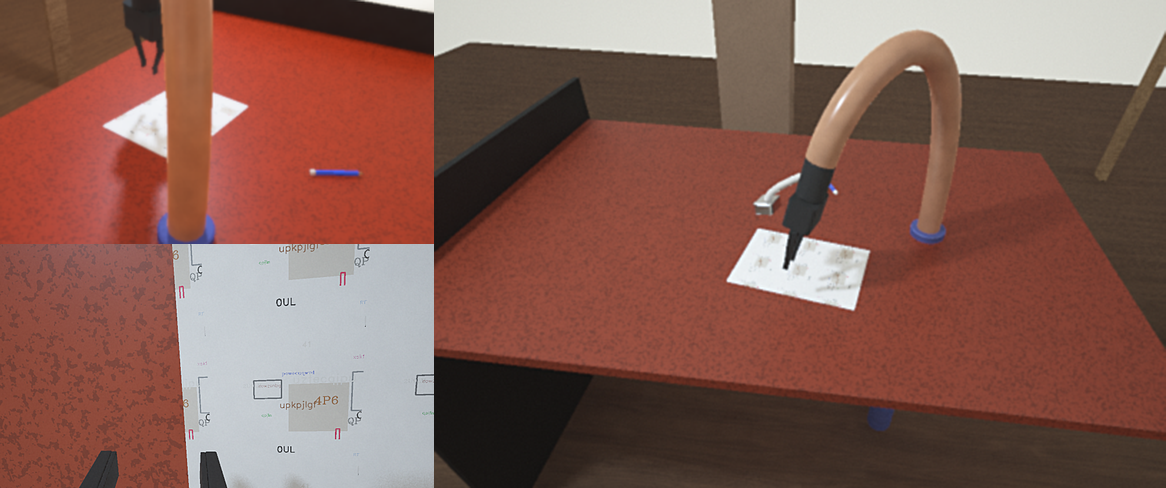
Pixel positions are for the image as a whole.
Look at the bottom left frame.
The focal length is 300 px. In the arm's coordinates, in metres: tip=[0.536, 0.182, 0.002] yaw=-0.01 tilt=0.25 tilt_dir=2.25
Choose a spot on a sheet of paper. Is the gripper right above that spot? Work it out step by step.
Sheet of paper: at (310, 376)
Spot straight below the gripper: (190, 403)
Offset right in the image ≈ 0.075 m
Offset up in the image ≈ 0.022 m
Image right, in the arm's axes = (cos(yaw), sin(yaw)) = (cos(-0.01), sin(-0.01)) = (1.000, -0.010)
Image up, in the arm's axes = (-sin(yaw), cos(yaw)) = (0.010, 1.000)
Move = offset right * image right + offset up * image up = 0.075 * (1.000, -0.010) + 0.022 * (0.010, 1.000) = (0.075, 0.021) m
Goal = tip + move = (0.536, 0.182) + (0.075, 0.021) = (0.611, 0.203) m
Distance to move = sqrt(0.075^2 + 0.021^2) = 0.078 m
Lined up (within 0.02 m)? 0.078 >= 0.02, so no
